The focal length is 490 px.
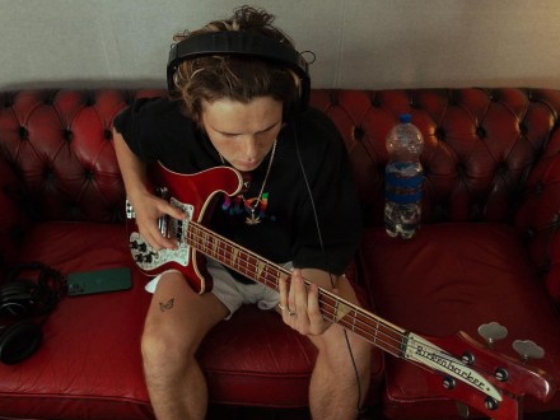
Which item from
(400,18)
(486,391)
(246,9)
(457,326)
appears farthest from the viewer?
(400,18)

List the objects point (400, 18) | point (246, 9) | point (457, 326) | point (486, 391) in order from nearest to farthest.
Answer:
1. point (486, 391)
2. point (246, 9)
3. point (457, 326)
4. point (400, 18)

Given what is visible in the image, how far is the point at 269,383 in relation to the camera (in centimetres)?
122

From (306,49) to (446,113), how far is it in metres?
0.50

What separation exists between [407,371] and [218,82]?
845 millimetres

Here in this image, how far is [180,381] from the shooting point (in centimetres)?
114

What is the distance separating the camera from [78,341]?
125cm

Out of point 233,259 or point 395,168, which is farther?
point 395,168

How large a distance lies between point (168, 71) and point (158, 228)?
1.42ft

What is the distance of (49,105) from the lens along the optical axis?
1.53m

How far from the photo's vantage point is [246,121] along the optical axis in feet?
3.21

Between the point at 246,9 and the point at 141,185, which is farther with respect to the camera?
the point at 141,185

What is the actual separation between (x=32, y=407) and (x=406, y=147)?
4.28 feet

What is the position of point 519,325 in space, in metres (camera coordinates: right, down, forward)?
(0.63, 0.30, 1.32)

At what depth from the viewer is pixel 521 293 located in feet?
4.60

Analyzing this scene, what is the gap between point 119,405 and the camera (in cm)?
119

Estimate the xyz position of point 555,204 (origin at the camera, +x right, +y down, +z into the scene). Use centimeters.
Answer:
(80, -2, 145)

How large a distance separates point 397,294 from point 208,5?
106 centimetres

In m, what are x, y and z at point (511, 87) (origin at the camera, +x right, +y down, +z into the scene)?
(0.80, -0.43, 1.72)

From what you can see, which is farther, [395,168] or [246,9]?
[395,168]

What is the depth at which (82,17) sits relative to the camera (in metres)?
1.54

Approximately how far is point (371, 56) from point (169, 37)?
2.23ft

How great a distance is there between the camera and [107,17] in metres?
1.55
